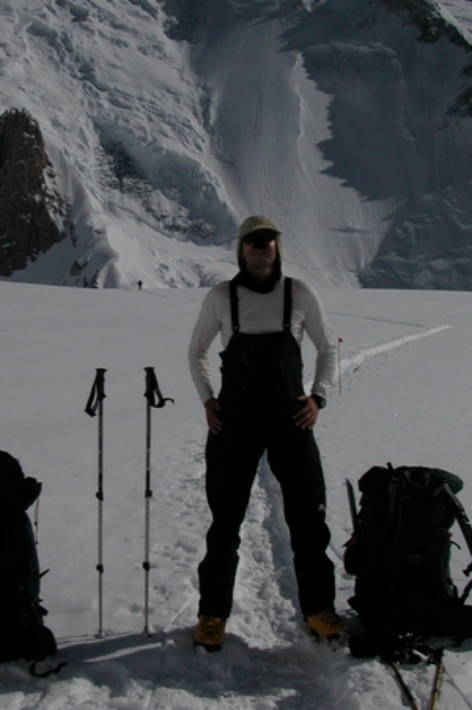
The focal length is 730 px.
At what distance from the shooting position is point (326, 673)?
378cm

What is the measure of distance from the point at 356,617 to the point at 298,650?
44 cm

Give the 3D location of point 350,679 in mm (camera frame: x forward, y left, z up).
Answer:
(3638, -531, -1535)

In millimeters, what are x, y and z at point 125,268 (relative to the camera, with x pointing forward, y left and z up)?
(76469, 11861, 9187)

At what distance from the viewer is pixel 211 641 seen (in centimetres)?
394

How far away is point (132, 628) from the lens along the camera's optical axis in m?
4.15

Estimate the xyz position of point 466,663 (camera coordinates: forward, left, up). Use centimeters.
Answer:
(377, -111, -150)

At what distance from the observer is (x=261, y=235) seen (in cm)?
398

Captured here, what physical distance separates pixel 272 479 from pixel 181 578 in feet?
7.84

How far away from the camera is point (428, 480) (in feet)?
13.5

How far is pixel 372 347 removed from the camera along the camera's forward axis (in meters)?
17.2

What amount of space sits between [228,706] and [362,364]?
451 inches

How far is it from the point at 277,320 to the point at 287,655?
5.79ft

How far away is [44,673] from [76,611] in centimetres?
72

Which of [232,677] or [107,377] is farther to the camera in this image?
[107,377]

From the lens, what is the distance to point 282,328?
4.01 meters

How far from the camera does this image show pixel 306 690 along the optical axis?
3.66 m

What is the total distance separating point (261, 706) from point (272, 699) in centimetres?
8

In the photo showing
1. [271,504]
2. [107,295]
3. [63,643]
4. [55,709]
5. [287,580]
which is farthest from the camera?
[107,295]

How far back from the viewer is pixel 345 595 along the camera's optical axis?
15.2 ft

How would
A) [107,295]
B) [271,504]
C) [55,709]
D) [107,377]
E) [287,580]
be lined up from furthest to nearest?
[107,295], [107,377], [271,504], [287,580], [55,709]

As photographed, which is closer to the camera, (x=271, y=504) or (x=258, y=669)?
(x=258, y=669)

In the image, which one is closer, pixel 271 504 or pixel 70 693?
pixel 70 693
